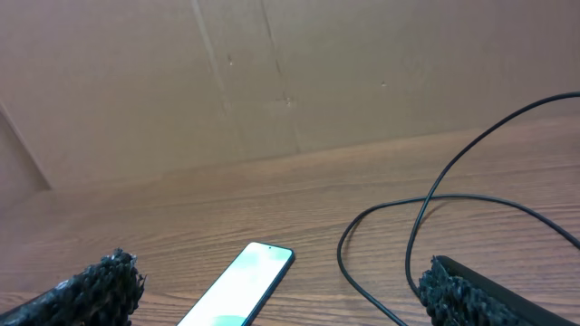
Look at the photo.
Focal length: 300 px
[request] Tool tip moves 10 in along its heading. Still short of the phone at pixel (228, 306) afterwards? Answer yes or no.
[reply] No.
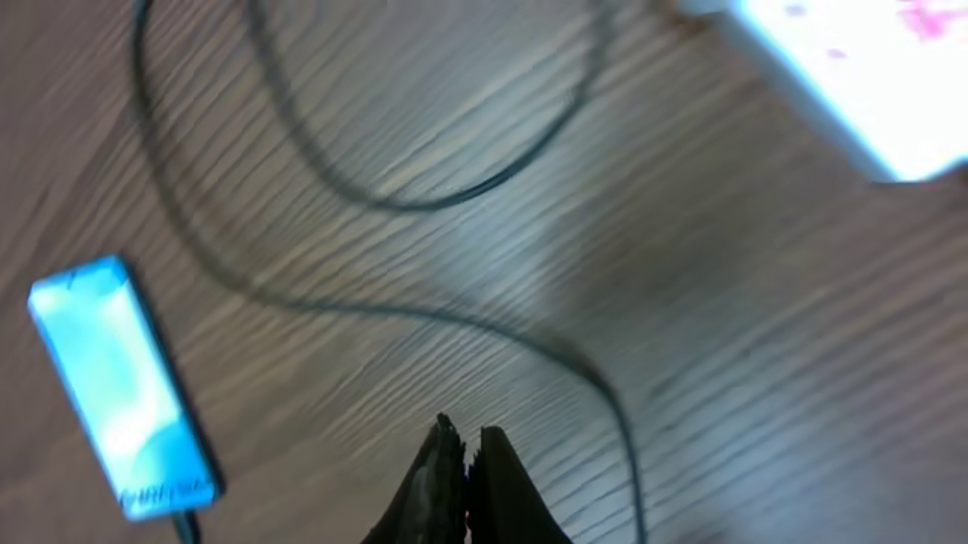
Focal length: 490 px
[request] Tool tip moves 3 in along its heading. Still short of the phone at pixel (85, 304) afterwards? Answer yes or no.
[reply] Yes.
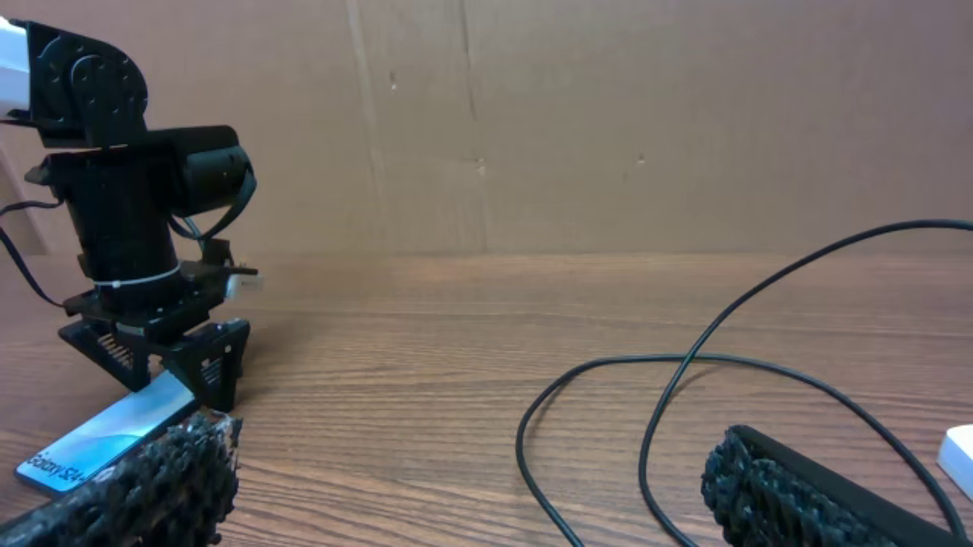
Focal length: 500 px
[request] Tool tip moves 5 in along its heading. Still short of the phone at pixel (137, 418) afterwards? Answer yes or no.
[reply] Yes.
